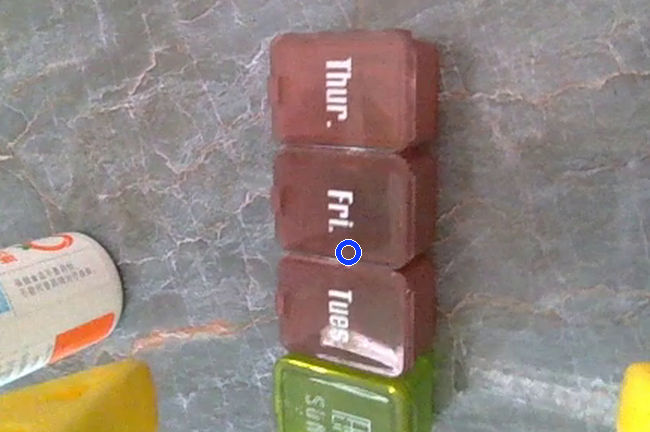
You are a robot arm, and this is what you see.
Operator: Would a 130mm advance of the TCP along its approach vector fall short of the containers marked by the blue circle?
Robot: no
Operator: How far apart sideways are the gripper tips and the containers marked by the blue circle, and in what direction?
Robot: 10mm left
